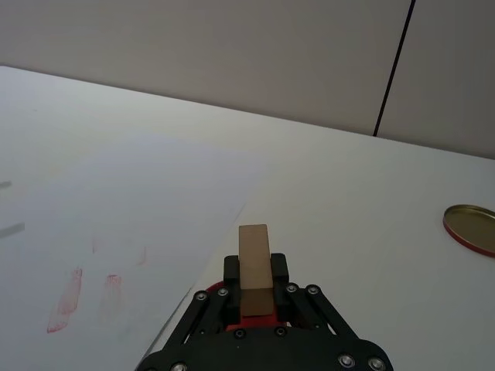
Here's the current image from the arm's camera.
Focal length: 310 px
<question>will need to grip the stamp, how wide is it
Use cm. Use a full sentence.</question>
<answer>The real-world width of the stamp is close to 1.8cm.</answer>
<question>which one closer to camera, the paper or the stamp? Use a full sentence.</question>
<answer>Of the two, the paper and the stamp, the one nearest the camera is the stamp.</answer>
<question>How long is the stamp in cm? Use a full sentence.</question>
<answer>The overall length of the stamp works out to 5.2cm.</answer>
